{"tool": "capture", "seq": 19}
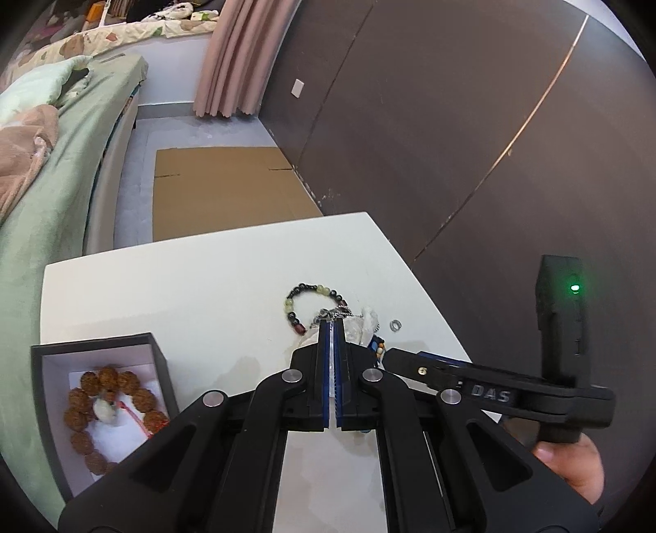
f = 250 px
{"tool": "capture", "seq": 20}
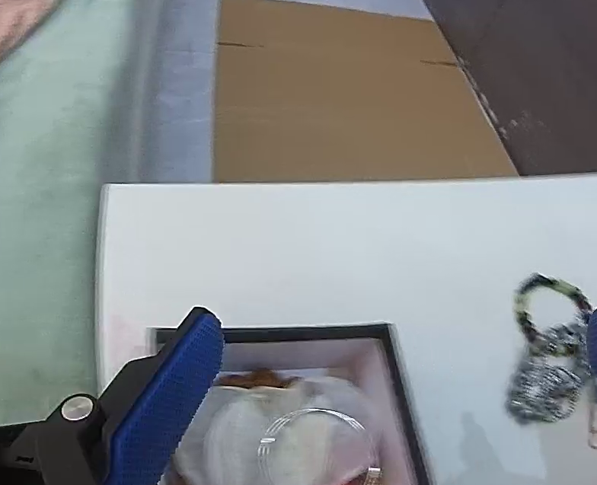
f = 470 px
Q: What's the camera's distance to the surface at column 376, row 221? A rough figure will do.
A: roughly 31 cm
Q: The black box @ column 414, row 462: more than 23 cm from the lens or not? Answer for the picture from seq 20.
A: no
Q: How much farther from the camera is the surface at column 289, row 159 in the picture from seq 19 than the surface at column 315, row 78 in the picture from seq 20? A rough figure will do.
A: 18 cm
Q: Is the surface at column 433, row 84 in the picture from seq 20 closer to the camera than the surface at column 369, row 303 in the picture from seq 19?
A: no
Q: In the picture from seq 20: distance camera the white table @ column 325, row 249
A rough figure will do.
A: roughly 29 cm
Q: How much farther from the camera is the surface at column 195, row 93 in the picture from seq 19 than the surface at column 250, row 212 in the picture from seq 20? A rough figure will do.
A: 86 cm
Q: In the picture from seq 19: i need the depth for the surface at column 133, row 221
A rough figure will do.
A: roughly 69 cm
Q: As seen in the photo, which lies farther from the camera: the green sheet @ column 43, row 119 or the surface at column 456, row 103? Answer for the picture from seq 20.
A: the surface at column 456, row 103
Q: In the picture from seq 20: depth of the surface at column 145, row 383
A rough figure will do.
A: roughly 9 cm
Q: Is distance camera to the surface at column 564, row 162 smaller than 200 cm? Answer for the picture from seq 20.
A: yes
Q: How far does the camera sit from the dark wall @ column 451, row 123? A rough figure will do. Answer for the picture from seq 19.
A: roughly 55 cm
